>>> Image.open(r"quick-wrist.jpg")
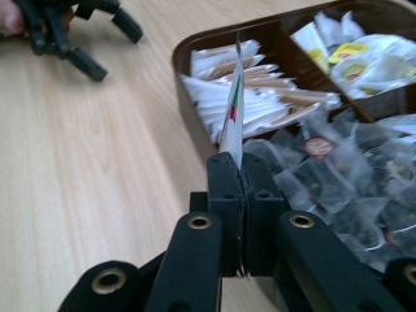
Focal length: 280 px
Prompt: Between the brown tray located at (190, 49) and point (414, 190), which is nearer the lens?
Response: That's point (414, 190).

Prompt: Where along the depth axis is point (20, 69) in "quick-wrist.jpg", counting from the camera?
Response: 34.7cm.

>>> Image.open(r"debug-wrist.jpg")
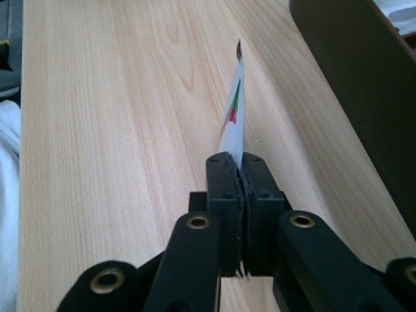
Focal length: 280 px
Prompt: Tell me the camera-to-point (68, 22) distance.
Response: I'd estimate 24.6cm.

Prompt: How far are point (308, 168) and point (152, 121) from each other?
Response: The distance is about 10.1cm.

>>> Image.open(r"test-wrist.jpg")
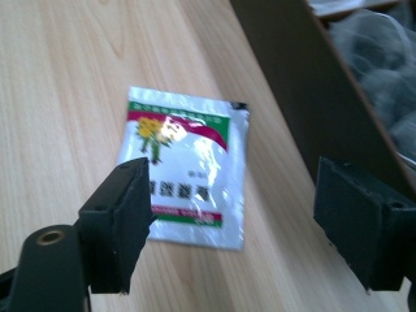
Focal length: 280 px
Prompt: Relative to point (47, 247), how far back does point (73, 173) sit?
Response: Around 9.1cm, I think.

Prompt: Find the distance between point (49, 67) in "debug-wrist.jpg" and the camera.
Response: Maybe 22.5cm.

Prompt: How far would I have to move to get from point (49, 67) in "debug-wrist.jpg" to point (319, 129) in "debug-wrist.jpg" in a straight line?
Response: They're about 20.8cm apart.

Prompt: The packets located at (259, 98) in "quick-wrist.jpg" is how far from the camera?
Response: Looks like 23.3cm.

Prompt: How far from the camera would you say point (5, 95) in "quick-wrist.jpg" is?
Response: It's 32.1cm away.

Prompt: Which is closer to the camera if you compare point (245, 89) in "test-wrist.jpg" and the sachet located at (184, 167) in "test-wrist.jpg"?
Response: Should be the sachet located at (184, 167) in "test-wrist.jpg".

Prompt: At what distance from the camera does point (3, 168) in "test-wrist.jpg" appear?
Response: That's 15.1cm.

